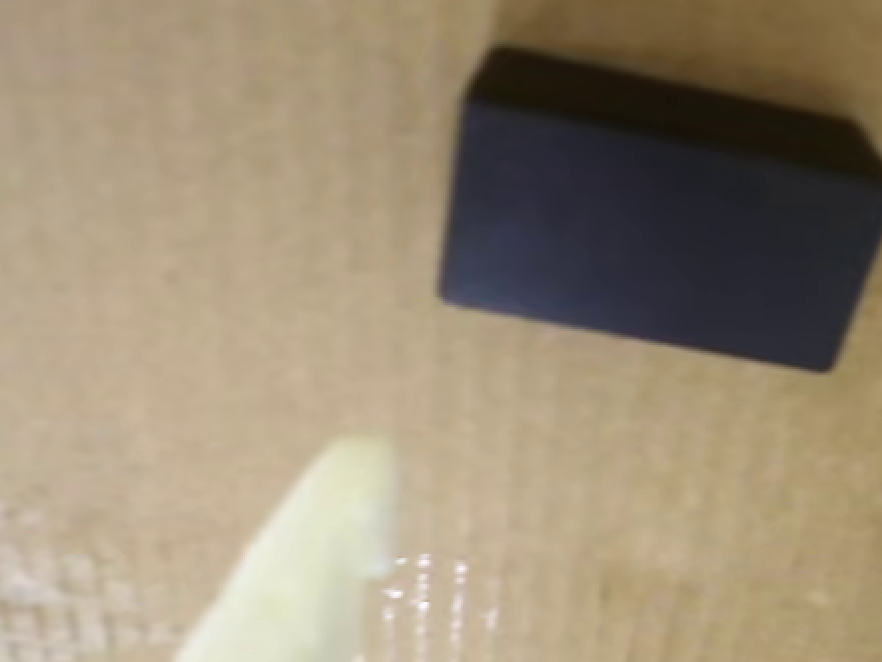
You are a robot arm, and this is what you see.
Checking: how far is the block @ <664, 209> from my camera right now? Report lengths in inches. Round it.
approximately 5in

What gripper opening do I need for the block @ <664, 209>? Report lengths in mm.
approximately 21mm

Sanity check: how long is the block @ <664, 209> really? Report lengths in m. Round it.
approximately 0.03m

